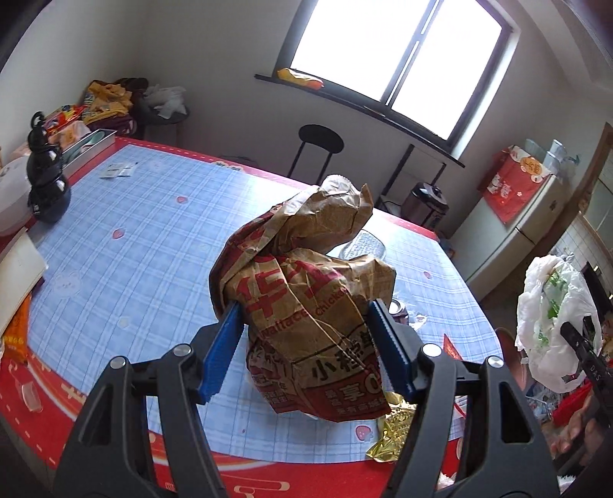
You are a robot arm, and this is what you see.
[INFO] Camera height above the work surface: 12.2 inches
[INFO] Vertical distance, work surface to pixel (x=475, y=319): 0.8 inches
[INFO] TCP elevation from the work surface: 7.9 inches
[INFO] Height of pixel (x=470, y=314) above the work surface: 0.7 inches
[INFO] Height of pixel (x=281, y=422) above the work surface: 0.0 inches
